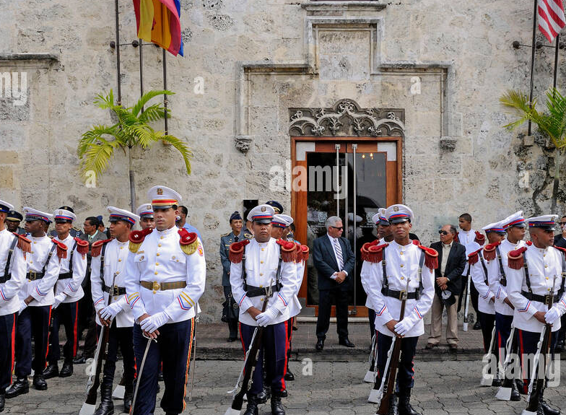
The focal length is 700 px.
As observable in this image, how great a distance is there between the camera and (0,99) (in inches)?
529

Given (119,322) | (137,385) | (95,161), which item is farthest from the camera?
(95,161)

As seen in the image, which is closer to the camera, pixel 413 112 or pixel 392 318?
pixel 392 318

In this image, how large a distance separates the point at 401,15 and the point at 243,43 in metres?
3.01

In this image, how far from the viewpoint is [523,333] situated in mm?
7187

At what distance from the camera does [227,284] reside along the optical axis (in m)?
11.9

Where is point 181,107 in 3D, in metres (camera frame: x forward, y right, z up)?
(13.26, -1.90, 1.88)

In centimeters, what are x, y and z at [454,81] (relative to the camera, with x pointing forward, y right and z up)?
(1298, 320, 234)

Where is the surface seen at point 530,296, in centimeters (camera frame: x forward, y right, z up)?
(715, 256, -92)

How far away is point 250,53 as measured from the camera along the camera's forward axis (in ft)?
43.4

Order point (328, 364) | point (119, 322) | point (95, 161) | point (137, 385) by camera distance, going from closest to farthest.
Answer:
point (137, 385) < point (119, 322) < point (328, 364) < point (95, 161)

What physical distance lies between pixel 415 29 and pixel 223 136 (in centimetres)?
412

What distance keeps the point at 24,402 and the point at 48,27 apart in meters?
7.97

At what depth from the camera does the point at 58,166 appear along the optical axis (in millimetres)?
13413

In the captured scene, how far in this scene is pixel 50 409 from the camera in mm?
7651

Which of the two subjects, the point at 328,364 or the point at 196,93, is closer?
the point at 328,364

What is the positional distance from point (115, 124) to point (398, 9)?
5665 mm

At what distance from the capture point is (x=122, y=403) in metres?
7.95

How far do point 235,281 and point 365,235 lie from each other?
5825 millimetres

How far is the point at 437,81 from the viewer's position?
1307 centimetres

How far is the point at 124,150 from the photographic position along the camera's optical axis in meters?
13.2

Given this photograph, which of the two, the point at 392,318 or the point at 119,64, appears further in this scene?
the point at 119,64

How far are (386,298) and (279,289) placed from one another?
1.14 metres
